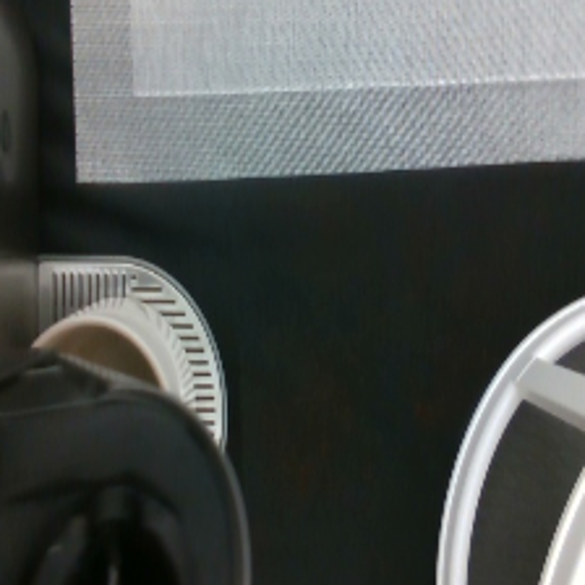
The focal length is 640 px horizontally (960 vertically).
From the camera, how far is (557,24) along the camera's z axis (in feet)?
1.628

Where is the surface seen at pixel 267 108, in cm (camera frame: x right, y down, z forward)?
(-2.6, -9.2, 47.7)

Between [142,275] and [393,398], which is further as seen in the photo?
[393,398]

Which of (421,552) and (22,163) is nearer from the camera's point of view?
(22,163)

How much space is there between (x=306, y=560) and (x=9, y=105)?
0.958 ft

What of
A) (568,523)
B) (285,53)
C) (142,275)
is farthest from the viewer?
(285,53)

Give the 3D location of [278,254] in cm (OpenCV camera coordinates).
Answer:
(-1.8, -1.9, 47.9)

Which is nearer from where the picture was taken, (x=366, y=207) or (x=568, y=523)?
(x=568, y=523)

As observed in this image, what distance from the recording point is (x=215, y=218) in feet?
1.554

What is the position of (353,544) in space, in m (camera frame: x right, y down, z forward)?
(0.039, 0.127, 0.488)

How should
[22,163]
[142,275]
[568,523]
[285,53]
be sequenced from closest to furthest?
1. [568,523]
2. [22,163]
3. [142,275]
4. [285,53]

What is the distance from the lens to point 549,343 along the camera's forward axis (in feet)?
1.556

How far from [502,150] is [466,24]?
0.227 feet

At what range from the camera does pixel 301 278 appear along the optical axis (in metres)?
0.481

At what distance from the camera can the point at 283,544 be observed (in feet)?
1.586

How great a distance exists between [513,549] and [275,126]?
0.274 meters

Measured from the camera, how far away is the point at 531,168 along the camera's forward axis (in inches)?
19.52

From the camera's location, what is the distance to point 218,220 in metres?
0.474

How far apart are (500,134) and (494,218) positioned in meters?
0.043

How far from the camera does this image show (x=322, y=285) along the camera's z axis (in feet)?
1.583

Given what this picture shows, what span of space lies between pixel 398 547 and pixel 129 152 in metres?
0.281

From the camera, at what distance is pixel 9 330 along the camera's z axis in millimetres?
389

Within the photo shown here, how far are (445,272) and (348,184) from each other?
0.087 meters
